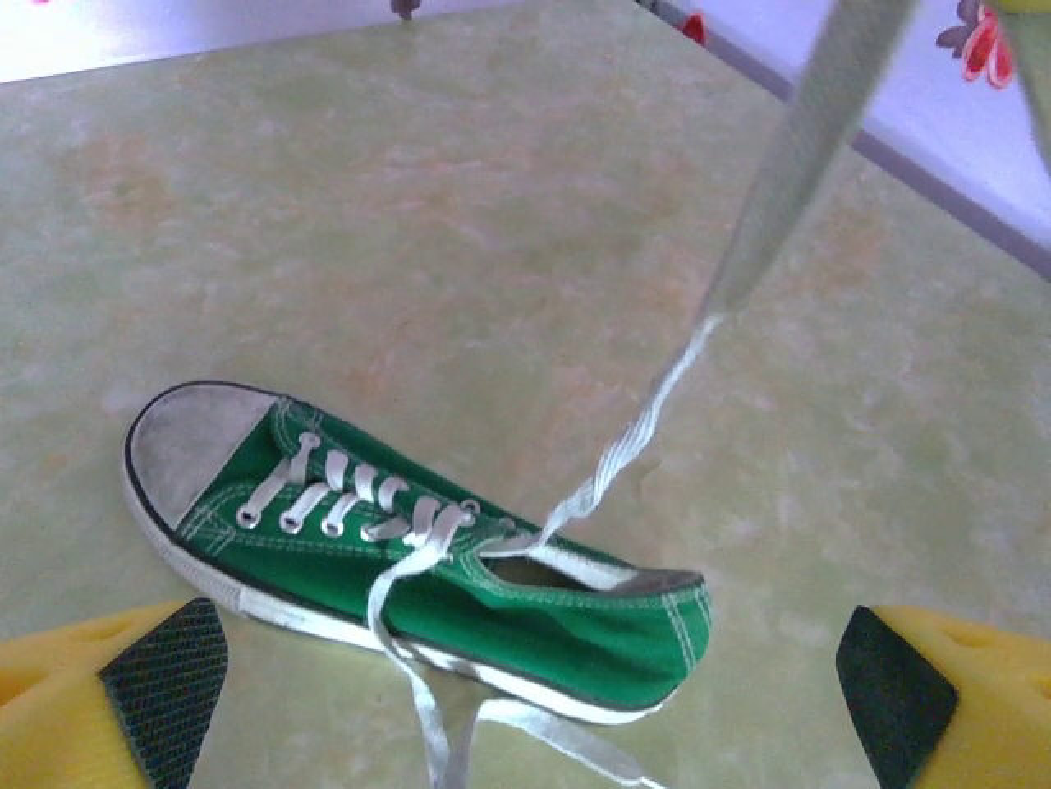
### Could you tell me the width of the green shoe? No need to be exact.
Roughly 7 centimeters

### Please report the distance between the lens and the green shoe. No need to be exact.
Roughly 26 centimeters

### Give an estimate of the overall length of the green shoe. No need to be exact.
Roughly 25 centimeters

